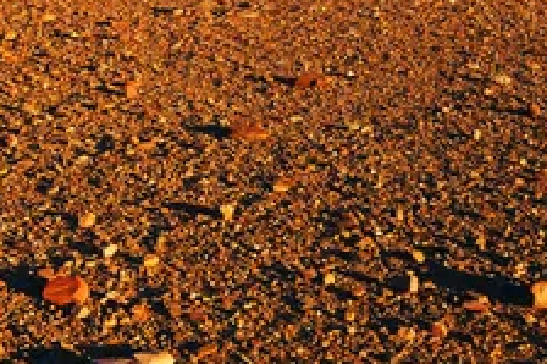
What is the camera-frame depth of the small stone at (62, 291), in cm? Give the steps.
Edge pixels: (41, 291), (89, 291)
Actual size across the line of sight ≈ 14.5 cm
Size in pixels = 89 - 41 = 48 px
Focal length ≈ 1180 px
Depth = focal length * actual size / size in pixels = 1180 * 14.5 / 48 = 356.5 cm
